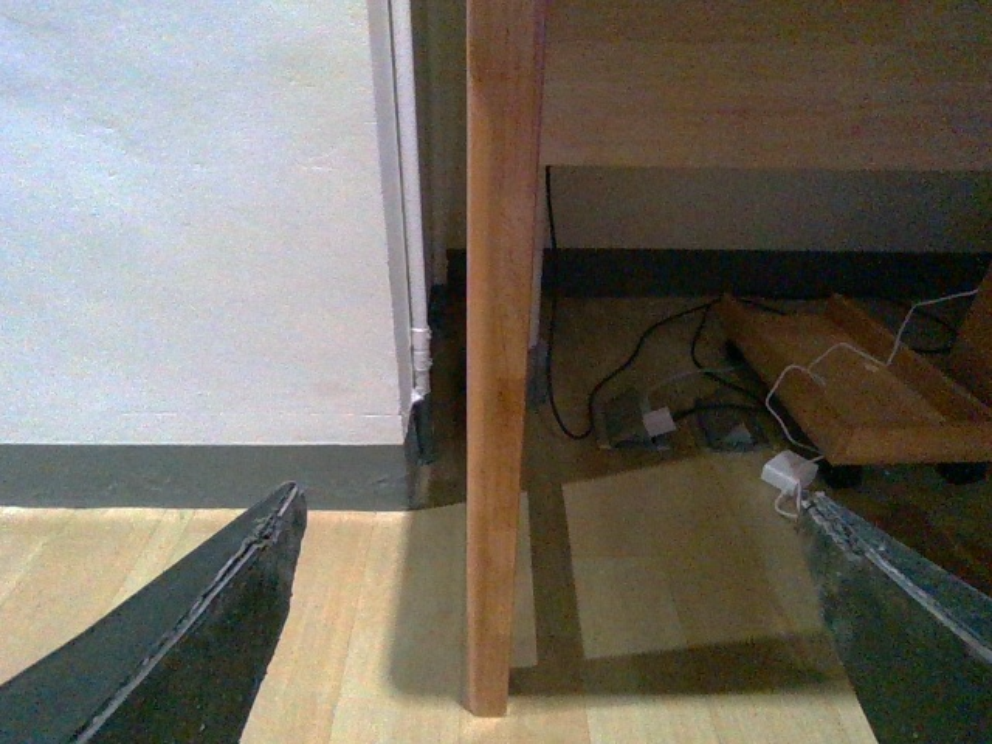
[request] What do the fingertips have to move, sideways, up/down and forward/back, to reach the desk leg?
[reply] left: 0.4 cm / up: 6.9 cm / forward: 23.7 cm
